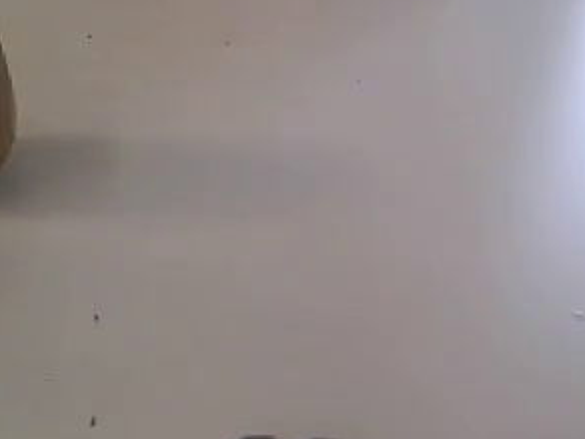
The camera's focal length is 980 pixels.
Along the camera's viewing axis, pixel [130, 270] is 42.4 cm out.
In this image, the depth of pixel [124, 206] is roughly 46.6 cm.
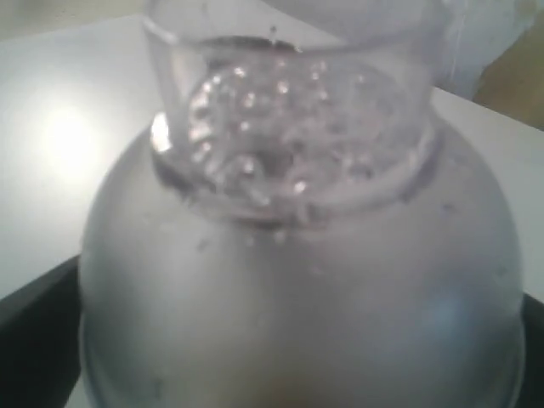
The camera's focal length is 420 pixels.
Along the camera's viewing axis, pixel [501, 42] is 48.4 cm out.
In this image, the depth of pixel [472, 161] is roughly 39.0 cm.
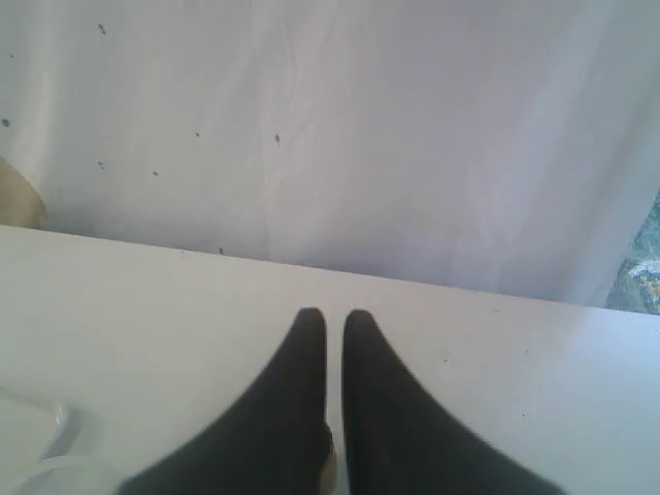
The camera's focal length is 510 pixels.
Along the camera's viewing axis, pixel [156, 95] is 60.3 cm out.
In this image, the depth of pixel [72, 283] is roughly 64.1 cm.
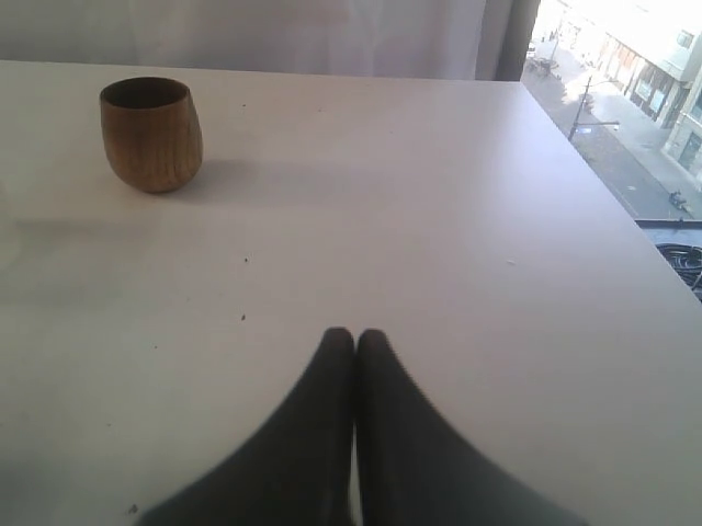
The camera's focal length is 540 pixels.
Along the camera's viewing axis, pixel [497, 159] is 55.0 cm out.
In this image, the depth of pixel [369, 166] is roughly 52.5 cm.
